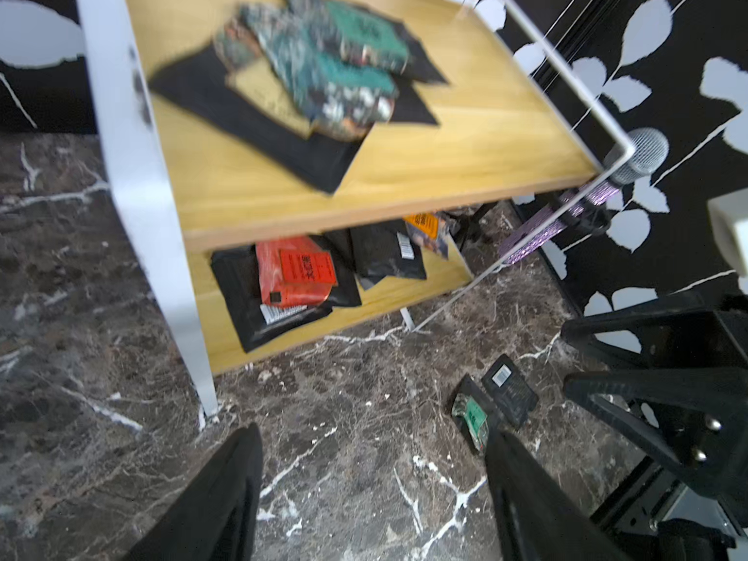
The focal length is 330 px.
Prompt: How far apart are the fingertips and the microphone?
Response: Around 16.3 inches

